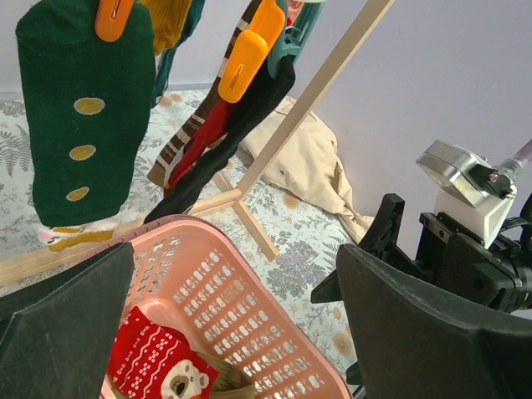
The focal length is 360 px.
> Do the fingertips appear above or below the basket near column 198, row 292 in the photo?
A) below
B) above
B) above
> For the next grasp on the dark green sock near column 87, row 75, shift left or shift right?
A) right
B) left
B) left
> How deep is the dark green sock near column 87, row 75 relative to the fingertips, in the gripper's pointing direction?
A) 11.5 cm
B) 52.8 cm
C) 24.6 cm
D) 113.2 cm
A) 11.5 cm
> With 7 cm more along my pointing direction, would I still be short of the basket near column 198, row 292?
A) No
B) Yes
B) Yes
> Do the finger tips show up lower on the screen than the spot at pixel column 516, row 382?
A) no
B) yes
A) no
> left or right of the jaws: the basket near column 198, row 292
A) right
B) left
B) left
